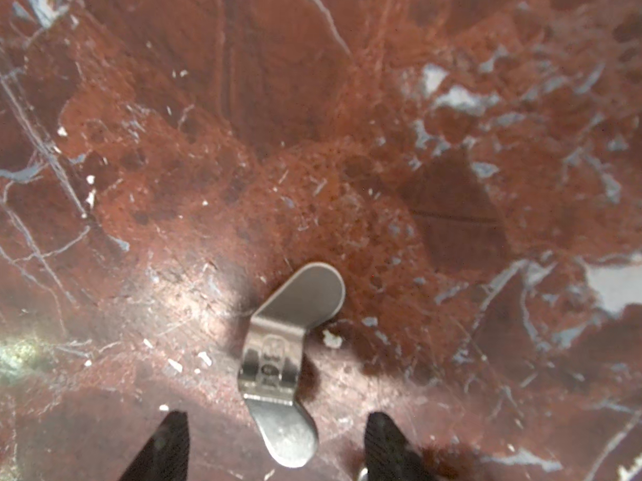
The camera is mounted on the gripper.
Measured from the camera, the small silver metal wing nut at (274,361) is 9.5 centimeters away.
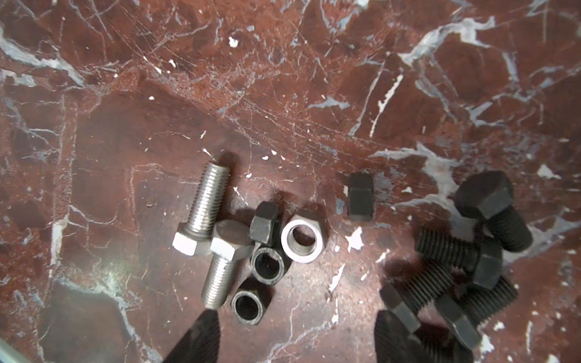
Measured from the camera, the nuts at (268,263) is 16.5 centimeters away.
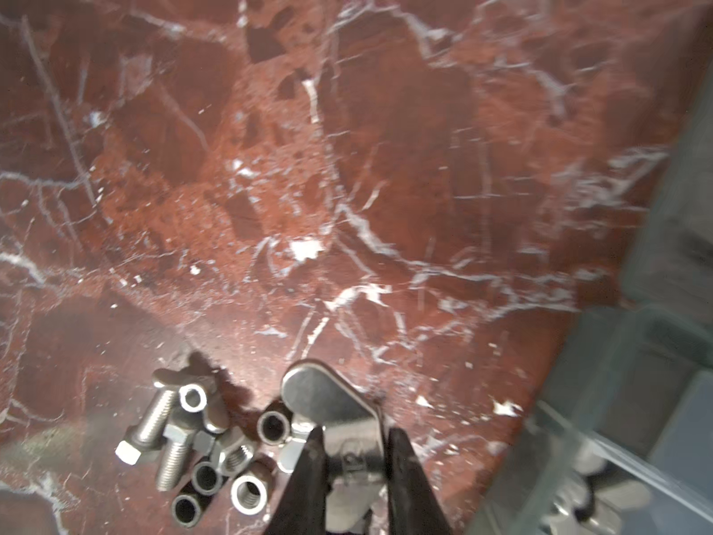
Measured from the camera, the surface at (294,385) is 8.8 centimeters away.
